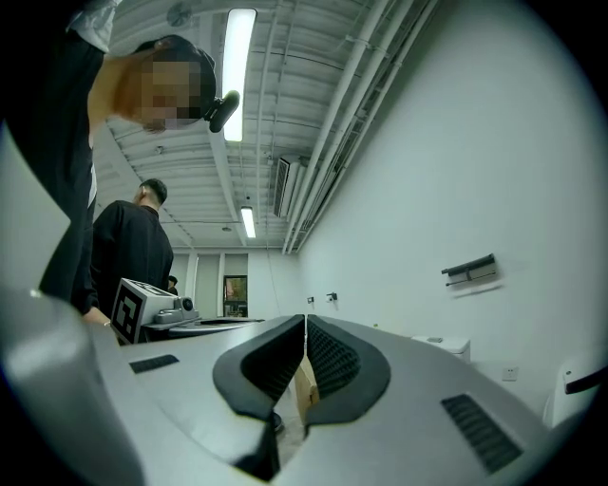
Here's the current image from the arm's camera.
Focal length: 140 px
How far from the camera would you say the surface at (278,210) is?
About 2.634 meters.

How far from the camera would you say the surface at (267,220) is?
About 3.222 meters.

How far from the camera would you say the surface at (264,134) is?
About 1.479 meters.

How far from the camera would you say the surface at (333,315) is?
About 2.102 meters.

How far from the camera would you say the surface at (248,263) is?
About 3.987 meters.

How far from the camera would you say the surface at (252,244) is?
About 4.147 meters.

